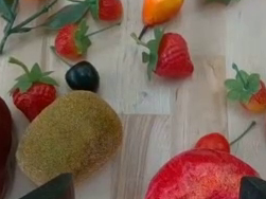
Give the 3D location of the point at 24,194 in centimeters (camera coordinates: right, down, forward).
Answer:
(-8.1, 7.1, 24.9)

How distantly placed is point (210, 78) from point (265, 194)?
185mm

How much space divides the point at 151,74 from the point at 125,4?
6.5cm

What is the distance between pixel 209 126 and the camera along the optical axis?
0.848 ft

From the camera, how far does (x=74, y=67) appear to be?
256 millimetres

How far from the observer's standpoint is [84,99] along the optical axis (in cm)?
22.2

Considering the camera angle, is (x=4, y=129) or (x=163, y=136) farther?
(x=163, y=136)

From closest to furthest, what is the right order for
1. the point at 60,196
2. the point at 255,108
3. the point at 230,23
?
the point at 60,196
the point at 255,108
the point at 230,23

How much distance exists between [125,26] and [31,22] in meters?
0.08

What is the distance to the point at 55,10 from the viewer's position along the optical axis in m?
0.29

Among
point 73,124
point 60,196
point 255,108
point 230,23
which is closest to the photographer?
point 60,196

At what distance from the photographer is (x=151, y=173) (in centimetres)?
25.1

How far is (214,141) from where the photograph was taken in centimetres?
24.1

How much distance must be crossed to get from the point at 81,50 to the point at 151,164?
4.06 inches

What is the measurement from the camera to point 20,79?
253mm

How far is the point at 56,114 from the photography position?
215 millimetres

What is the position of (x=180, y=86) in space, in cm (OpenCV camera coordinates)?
(3.7, -1.0, 26.8)

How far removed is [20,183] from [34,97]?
0.07 metres

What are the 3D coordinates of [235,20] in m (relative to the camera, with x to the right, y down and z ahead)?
(0.082, -0.063, 0.281)

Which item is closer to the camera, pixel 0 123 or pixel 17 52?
pixel 0 123

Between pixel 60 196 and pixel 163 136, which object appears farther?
pixel 163 136

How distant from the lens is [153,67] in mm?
253

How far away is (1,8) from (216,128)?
0.652 ft
